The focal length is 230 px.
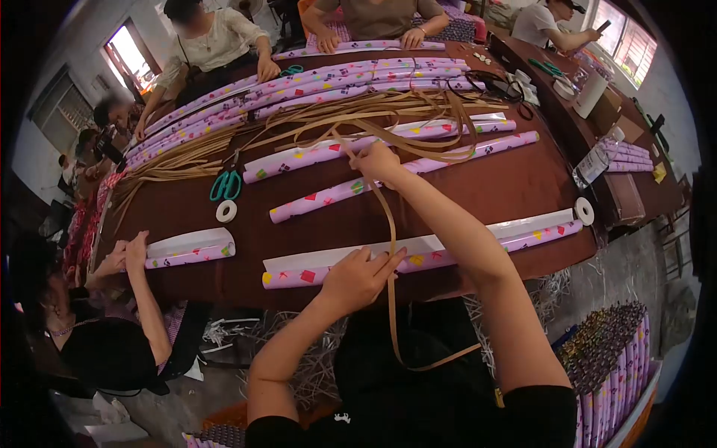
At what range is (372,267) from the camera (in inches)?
13.55

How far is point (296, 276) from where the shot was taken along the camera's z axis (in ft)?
1.22

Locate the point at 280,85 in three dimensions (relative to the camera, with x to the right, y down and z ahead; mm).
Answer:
(-227, -408, 555)

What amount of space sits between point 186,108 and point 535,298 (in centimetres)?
197.6

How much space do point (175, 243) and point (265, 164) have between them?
305mm

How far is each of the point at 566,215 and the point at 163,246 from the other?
1012 millimetres

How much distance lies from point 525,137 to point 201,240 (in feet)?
2.71

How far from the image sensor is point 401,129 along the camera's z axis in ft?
1.56

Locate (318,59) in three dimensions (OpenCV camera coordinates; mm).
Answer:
(-159, -658, 728)

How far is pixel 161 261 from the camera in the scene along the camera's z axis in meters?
0.41

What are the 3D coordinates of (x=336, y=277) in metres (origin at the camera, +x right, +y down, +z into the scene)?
(-0.032, 0.081, 0.346)

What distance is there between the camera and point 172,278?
0.50m

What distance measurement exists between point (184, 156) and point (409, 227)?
2.312 ft

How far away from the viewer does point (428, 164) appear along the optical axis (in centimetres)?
43.4

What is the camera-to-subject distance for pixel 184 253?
0.41 m

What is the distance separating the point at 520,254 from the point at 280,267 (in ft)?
1.47

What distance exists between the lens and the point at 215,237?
0.42 metres

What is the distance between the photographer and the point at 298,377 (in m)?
0.93
